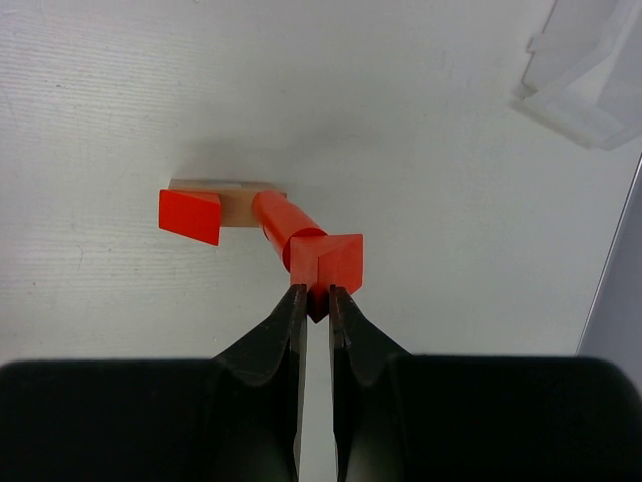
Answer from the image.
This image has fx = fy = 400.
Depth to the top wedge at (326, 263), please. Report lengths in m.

0.157 m

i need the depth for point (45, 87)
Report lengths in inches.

10.2 in

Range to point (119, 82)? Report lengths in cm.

27.1 cm

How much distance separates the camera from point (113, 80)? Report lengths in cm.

26.9 cm

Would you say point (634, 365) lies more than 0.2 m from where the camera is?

yes

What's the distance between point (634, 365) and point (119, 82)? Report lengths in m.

0.639 m

